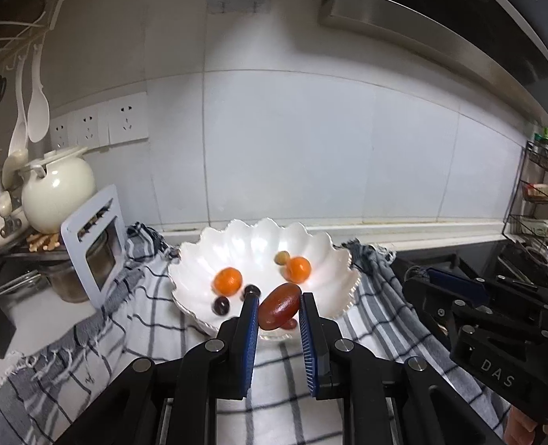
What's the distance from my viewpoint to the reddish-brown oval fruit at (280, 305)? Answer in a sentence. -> The estimated depth of the reddish-brown oval fruit at (280, 305) from the camera is 11.2cm.
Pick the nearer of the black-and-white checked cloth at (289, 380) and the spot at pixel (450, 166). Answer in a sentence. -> Between the spot at pixel (450, 166) and the black-and-white checked cloth at (289, 380), the nearer to the camera turns out to be the black-and-white checked cloth at (289, 380).
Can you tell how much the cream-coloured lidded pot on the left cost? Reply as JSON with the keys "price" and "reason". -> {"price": null, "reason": "The price can't be told from the image."}
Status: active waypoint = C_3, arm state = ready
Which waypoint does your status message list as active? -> C_3
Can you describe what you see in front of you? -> My black gripper is holding a reddish-brown oval object above a scalloped white bowl with several small round items in it, on a checked cloth against a white tiled wall.
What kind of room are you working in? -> A kitchen
